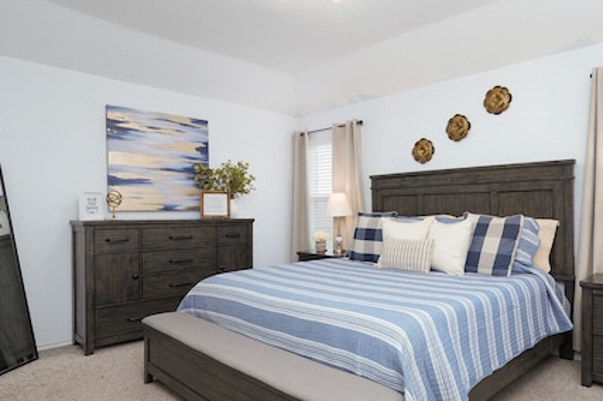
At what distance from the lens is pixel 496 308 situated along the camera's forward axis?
222 cm

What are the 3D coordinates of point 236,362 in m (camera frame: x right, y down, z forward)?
(-0.30, 0.77, 2.04)

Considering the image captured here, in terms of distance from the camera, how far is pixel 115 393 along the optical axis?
2850mm

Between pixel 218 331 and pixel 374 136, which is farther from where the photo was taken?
pixel 374 136

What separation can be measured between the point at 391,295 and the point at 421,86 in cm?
278

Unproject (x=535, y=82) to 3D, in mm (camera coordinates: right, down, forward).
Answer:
(1989, -1001, 3392)

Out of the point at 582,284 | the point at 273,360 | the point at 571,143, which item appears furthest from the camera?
the point at 571,143

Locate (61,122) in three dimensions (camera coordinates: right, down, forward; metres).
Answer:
(-2.08, -0.68, 4.07)

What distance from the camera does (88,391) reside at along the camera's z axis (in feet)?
9.53

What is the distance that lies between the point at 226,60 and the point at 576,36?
329cm

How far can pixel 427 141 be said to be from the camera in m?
4.21

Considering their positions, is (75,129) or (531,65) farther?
(75,129)

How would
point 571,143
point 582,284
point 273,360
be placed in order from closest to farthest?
1. point 273,360
2. point 582,284
3. point 571,143

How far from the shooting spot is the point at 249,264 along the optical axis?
4673 mm

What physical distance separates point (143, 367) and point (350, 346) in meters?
2.08

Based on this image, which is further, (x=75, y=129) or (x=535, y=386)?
(x=75, y=129)

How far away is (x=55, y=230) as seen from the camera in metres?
4.02

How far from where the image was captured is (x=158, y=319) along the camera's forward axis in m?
2.91

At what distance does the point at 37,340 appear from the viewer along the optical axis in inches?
152

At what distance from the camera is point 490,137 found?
370 centimetres

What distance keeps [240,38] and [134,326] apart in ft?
9.17

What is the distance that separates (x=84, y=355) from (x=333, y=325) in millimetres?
2666

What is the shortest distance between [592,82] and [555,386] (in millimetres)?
2222
